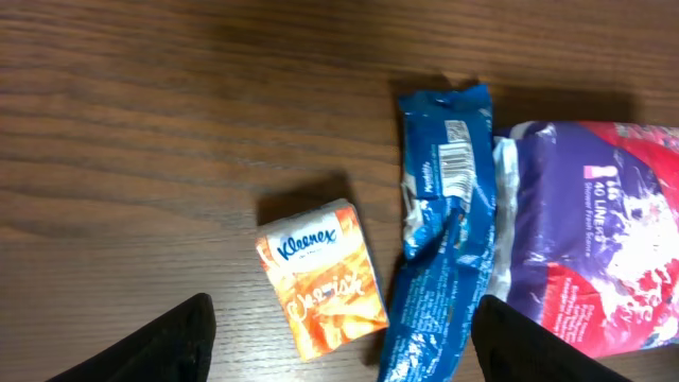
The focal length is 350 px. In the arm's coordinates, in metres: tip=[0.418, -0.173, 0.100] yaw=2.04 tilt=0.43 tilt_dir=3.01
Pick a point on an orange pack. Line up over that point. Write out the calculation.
Orange pack: at (312, 249)
Spot straight below the gripper: (300, 243)
Offset right in the picture: about 0.005 m
Offset up in the picture: about -0.003 m
Picture right, in the arm's axes = (cos(yaw), sin(yaw)) = (cos(2.04), sin(2.04)) = (-0.452, 0.892)
Picture up, in the arm's axes = (-sin(yaw), cos(yaw)) = (-0.892, -0.452)
Move = offset right * picture right + offset up * picture up = 0.005 * (-0.452, 0.892) + (-0.003) * (-0.892, -0.452) = (0.000, 0.006) m
Goal = tip + move = (0.418, -0.173) + (0.000, 0.006) = (0.418, -0.167) m
Length of the move = sqrt(0.000^2 + 0.006^2) = 0.006 m
Lined up already (within 0.02 m)? 0.006 < 0.02, so yes
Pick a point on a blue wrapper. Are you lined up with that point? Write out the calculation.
Blue wrapper: at (449, 171)
Spot straight below the gripper: (300, 243)
Offset right in the picture: about 0.077 m
Offset up in the picture: about 0.036 m
Picture right, in the arm's axes = (cos(yaw), sin(yaw)) = (cos(2.04), sin(2.04)) = (-0.452, 0.892)
Picture up, in the arm's axes = (-sin(yaw), cos(yaw)) = (-0.892, -0.452)
Move = offset right * picture right + offset up * picture up = 0.077 * (-0.452, 0.892) + 0.036 * (-0.892, -0.452) = (-0.067, 0.052) m
Goal = tip + move = (0.418, -0.173) + (-0.067, 0.052) = (0.351, -0.121) m
Length of the move = sqrt((-0.067)^2 + 0.052^2) = 0.085 m
Lined up (within 0.02 m)? 0.085 >= 0.02, so no
